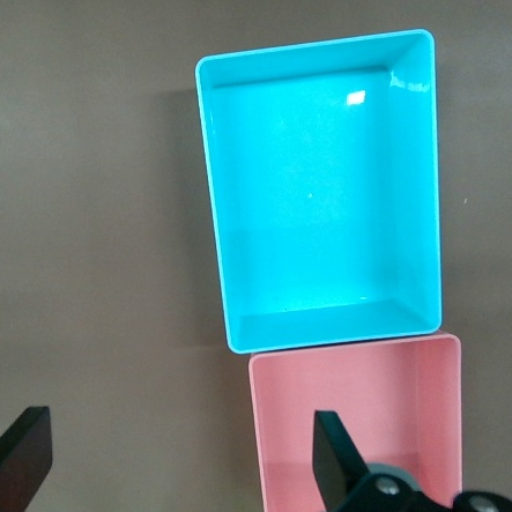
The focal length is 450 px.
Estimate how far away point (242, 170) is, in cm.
57.1
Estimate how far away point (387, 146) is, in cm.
56.3
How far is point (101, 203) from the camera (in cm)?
58.2
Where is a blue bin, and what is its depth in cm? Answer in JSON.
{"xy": [319, 131], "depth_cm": 56.2}
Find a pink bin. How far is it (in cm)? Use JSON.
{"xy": [393, 388], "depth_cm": 60.8}
